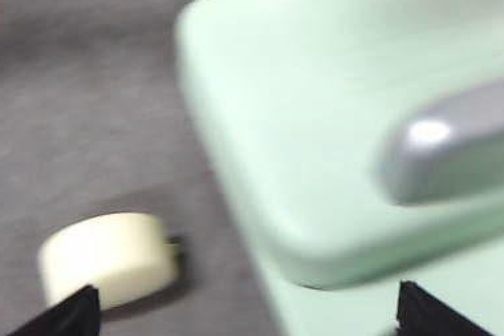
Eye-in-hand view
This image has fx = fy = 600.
how far left-right is the smooth bun relative to the hand
In mm, please. Reply in plain English. To line the gripper up with the smooth bun, it needs to move 68 mm left.
How far is it, along the gripper's heading, from the fingertips to the smooth bun in mm? Reply in plain English. Only counting the approach direction, the smooth bun is forward of the fingertip plane by 145 mm.
